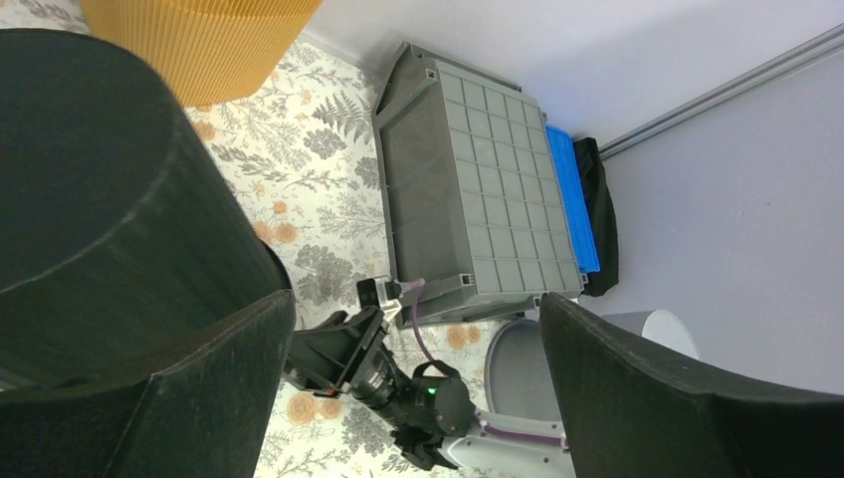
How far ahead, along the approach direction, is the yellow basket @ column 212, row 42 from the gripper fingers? Approximately 37.2 centimeters.
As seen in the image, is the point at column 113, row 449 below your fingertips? Yes.
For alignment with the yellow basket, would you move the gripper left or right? Left.
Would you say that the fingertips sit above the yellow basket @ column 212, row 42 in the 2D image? No.
